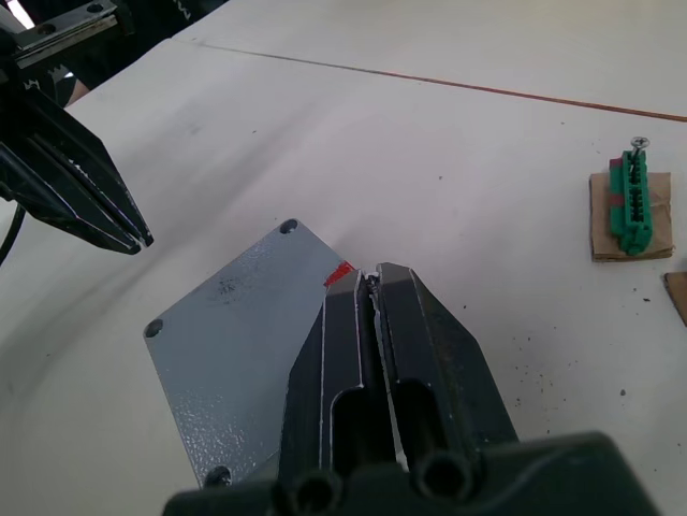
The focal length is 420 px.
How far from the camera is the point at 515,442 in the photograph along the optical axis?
5.8cm

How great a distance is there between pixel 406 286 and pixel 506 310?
85mm

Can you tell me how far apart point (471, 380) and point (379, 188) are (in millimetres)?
165

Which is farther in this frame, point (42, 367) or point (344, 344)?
point (42, 367)

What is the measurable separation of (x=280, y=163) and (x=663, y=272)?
0.200 metres

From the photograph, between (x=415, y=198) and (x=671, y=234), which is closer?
(x=671, y=234)

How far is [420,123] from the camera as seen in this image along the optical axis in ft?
0.820

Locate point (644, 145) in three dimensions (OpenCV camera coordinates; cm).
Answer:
(13.8, -5.0, 19.2)

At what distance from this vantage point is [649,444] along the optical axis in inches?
4.76

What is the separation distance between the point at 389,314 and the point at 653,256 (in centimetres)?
13.4

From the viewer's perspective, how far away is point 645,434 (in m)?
0.122

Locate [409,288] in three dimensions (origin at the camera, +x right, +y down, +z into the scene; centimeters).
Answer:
(1.3, 0.7, 8.6)

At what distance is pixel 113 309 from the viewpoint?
0.216 meters

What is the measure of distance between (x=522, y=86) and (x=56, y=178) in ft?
0.799

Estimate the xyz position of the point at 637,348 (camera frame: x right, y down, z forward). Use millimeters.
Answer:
(97, 31, 139)

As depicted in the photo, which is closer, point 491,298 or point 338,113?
point 491,298

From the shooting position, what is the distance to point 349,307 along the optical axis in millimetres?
97

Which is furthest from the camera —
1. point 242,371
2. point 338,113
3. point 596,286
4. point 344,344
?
point 338,113

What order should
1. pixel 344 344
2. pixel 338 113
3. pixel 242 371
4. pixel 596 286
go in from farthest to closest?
1. pixel 338 113
2. pixel 596 286
3. pixel 242 371
4. pixel 344 344

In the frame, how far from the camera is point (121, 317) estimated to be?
21.0cm

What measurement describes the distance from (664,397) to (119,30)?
23.7cm

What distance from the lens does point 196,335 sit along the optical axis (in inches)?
5.07

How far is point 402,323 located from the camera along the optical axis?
7.2 cm
